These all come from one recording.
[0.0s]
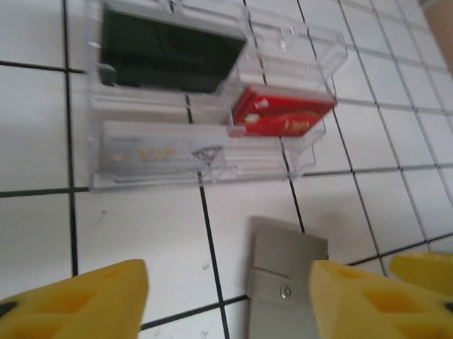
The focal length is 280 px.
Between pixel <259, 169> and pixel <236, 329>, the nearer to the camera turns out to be pixel <236, 329>.
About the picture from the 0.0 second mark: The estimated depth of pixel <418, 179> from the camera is 40 centimetres.
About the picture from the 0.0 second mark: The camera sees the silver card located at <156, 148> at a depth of 19 centimetres.
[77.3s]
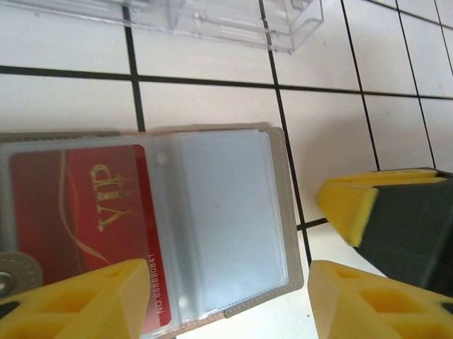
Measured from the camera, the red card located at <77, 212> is 12 centimetres away.
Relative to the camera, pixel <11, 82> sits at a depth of 12 centimetres.
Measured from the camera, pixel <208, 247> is 14 centimetres away.
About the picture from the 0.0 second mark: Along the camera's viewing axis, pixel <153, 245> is 21 centimetres out.
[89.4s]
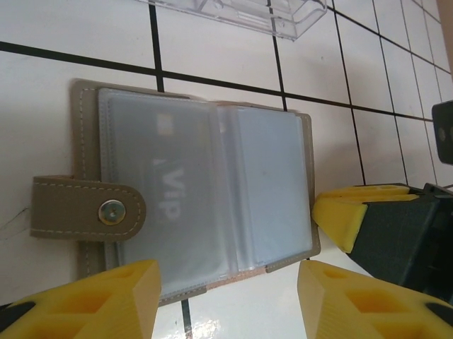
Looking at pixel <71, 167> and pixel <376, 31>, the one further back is pixel <376, 31>.
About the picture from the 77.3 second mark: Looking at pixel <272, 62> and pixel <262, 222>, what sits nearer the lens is pixel <262, 222>.
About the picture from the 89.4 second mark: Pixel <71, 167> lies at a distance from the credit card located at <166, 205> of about 4 centimetres.
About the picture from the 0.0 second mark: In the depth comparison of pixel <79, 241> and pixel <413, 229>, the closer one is pixel <79, 241>.
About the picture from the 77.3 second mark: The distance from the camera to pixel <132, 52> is 15 centimetres.
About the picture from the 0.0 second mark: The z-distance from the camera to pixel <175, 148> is 20 centimetres.
